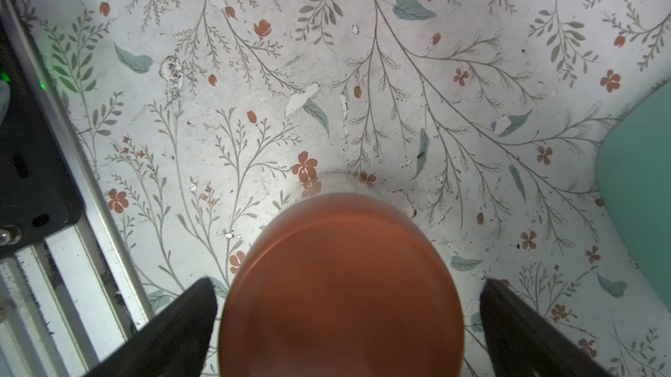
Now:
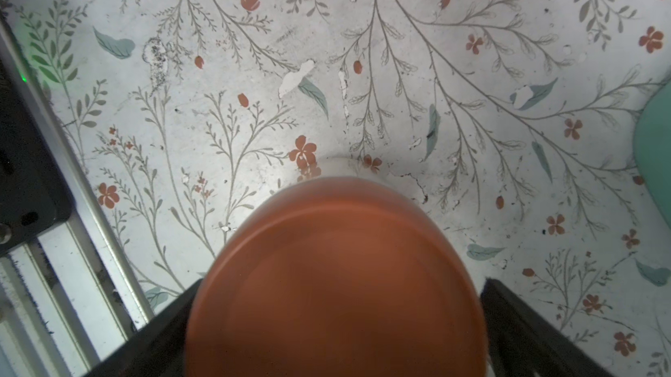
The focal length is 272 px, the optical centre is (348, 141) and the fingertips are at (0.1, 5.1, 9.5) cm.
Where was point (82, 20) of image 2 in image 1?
[103, 36]
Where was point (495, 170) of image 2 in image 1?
[476, 189]
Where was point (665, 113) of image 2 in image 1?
[623, 144]
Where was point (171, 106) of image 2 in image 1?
[183, 119]
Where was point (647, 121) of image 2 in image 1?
[607, 151]
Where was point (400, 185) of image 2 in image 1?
[393, 199]
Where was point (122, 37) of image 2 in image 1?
[140, 53]
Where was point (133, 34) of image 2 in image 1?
[152, 51]
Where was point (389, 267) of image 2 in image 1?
[388, 269]
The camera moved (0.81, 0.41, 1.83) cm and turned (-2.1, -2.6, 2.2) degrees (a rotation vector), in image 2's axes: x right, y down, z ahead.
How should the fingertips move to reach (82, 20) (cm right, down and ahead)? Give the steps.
In image 1: (103, 36)
Lens distortion: small
With the camera's turn undone = (103, 36) rotated by (2.1, 2.6, -2.2) degrees = (117, 38)
Disparity in x = 117 − 82 = 35 px
Pixels from centre = 117 − 348 = -231 px
Depth = (focal length × move right − pixels from centre × move ahead) / disparity = (272 × 0.81 − (-231) × 1.83) / 35 = (220.32 − (-422.73)) / 35 = 643.05 / 35 = 18.4 cm
Right of the camera ≈ -18.1 cm
Down from the camera ≈ -7.7 cm
From the fingertips = (right, down, depth) − fingertips = (-18.1, -7.7, 18.4) − (0.1, 5.1, 9.5) = (-18.2, -12.8, 8.9) cm
Is that point where the fingertips would close? no
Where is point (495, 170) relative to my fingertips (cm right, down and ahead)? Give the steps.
In image 1: (476, 189)
Lens distortion: small
With the camera's turn undone = (476, 189) rotated by (2.1, 2.6, -2.2) degrees = (492, 175)
Disparity in y = 175 − 170 = 5 px, too small to triangulate
Estimated depth ≈ 18.6 cm
Right of the camera = (x − centre x) × depth / focal length = (495 − 348) × 18.6 / 272 = 10.1 cm
Down from the camera = (y − centre y) × depth / focal length = (170 − 141) × 18.6 / 272 = 2.0 cm
From the fingertips = (right, down, depth) − fingertips = (10.1, 2.0, 18.6) − (0.1, 5.1, 9.5) = (10.0, -3.1, 9.1) cm
Is that point where the fingertips would close? no
